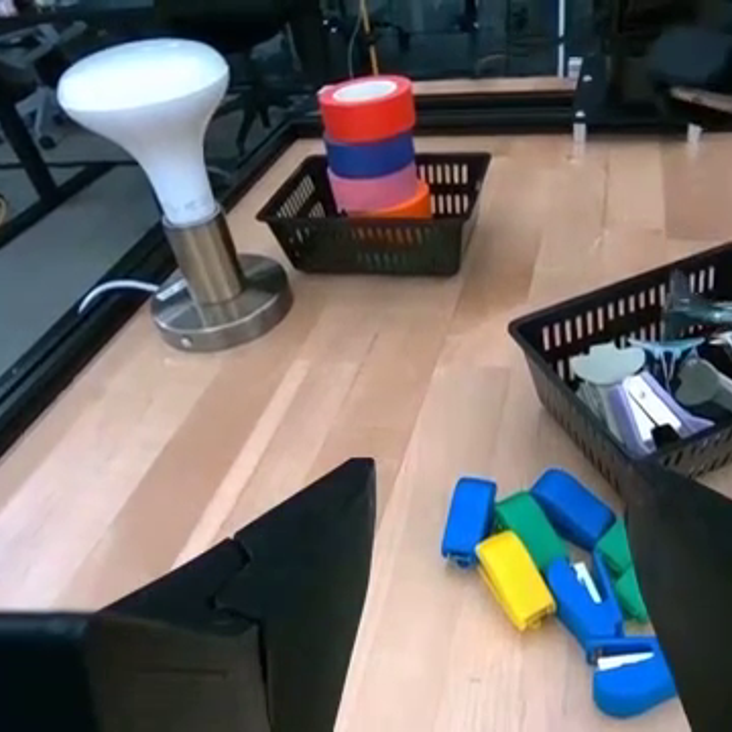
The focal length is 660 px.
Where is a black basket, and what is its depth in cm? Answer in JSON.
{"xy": [334, 245], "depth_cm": 47.9}
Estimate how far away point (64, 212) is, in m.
2.81
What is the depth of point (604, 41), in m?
0.61
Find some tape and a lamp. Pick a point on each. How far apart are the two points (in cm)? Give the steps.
Tape: at (364, 104), depth: about 42.0 cm
Lamp: at (139, 92), depth: about 35.4 cm
Offset in the image plane: about 11.7 cm
Depth offset = 42.0 - 35.4 = 6.6 cm
Total distance = sqrt(offset in the image plane^2 + depth offset^2) = sqrt(11.7^2 + 6.6^2) = 13.4 cm
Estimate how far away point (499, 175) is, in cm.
60.9
